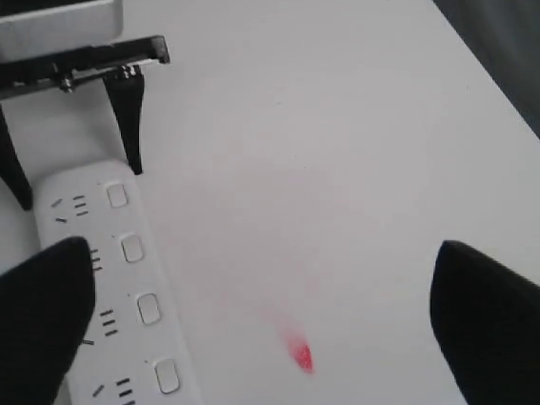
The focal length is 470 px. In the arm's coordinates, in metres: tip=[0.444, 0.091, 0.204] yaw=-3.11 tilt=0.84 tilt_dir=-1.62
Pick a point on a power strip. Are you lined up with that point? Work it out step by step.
Power strip: at (131, 366)
Spot straight below the gripper: (222, 368)
Gap right in the picture ~ -0.056 m
Gap up in the picture ~ -0.002 m
Picture right, in the arm's axes = (cos(yaw), sin(yaw)) = (cos(-3.11), sin(-3.11)) = (-1.000, -0.032)
Picture up, in the arm's axes = (-sin(yaw), cos(yaw)) = (0.032, -1.000)
Move = gap right * picture right + gap up * picture up = -0.056 * (-1.000, -0.032) + (-0.002) * (0.032, -1.000) = (0.056, 0.004) m
Goal = tip + move = (0.444, 0.091) + (0.056, 0.004) = (0.500, 0.095) m
Length of the move = sqrt(0.056**2 + 0.004**2) = 0.056 m
Lined up (within 0.02 m)? 0.056 >= 0.02, so no
